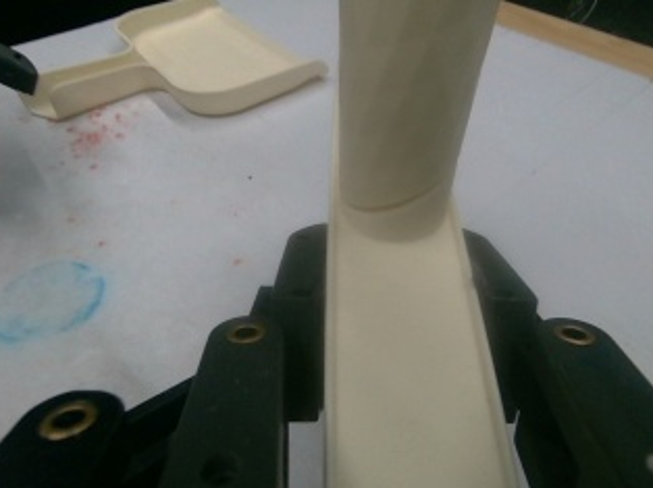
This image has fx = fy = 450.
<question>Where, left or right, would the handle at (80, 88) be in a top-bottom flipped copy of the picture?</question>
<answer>left</answer>
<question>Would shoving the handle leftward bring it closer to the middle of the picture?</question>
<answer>no</answer>
